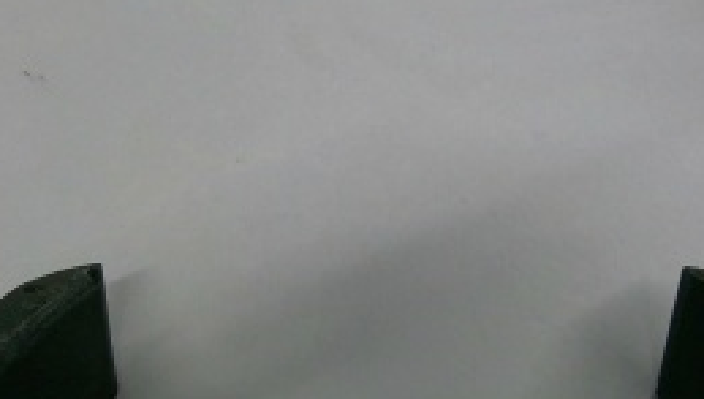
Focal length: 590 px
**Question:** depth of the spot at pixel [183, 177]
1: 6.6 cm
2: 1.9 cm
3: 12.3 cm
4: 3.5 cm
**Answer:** 3

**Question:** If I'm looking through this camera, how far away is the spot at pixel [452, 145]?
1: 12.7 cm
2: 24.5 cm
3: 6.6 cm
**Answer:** 1

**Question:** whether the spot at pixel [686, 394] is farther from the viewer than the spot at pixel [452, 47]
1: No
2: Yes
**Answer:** 1

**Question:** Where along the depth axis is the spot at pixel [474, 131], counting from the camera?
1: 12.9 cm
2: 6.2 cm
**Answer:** 1

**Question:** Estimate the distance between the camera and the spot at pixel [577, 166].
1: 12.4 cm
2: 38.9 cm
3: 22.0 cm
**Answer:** 1

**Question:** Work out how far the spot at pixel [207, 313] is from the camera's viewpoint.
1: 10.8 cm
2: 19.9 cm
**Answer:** 1

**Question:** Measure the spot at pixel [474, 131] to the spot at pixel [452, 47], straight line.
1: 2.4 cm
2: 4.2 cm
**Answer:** 1

